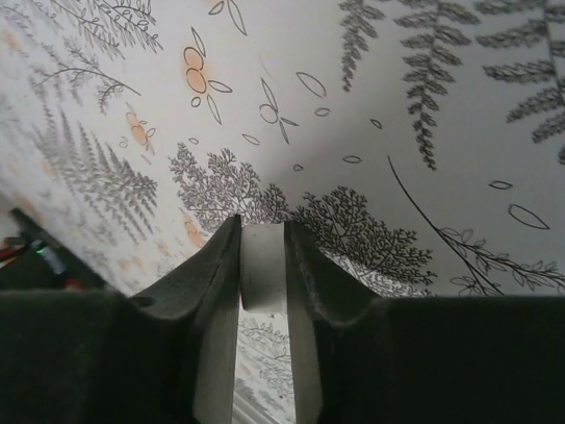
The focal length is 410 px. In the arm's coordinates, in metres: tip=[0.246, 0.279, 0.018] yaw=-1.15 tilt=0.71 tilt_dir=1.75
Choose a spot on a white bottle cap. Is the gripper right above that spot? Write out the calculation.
White bottle cap: pixel (264, 265)
Where the gripper would land: (274, 217)
Offset right in the picture ≈ 0.011 m, ignoring height (the point only appears left of the landing spot because of the viewpoint)
Offset up in the picture ≈ 0.000 m
Picture right, in the arm's axes = (cos(yaw), sin(yaw)) = (cos(-1.15), sin(-1.15)) = (0.408, -0.913)
Picture up, in the arm's axes = (-sin(yaw), cos(yaw)) = (0.913, 0.408)
Move = offset right × picture right + offset up × picture up = 0.011 × (0.408, -0.913) + 0.000 × (0.913, 0.408) = (0.004, -0.010) m
Target = tip + move = (0.246, 0.279) + (0.004, -0.010) = (0.250, 0.269) m
Length of the move = √(0.004² + (-0.010)²) = 0.011 m
Lined up (within 0.02 m)? 0.011 < 0.02, so yes
